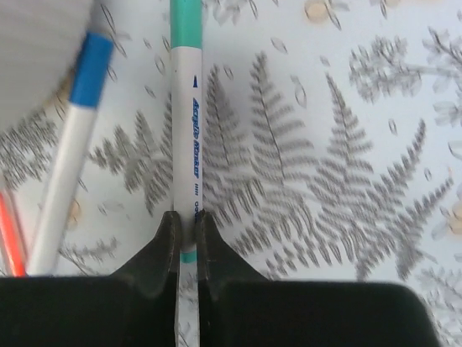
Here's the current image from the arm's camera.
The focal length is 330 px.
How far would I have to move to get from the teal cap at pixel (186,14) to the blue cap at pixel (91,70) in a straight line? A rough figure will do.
4 centimeters

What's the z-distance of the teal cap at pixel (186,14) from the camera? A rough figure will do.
13 centimeters

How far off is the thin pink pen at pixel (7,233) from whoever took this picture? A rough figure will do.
16 centimeters

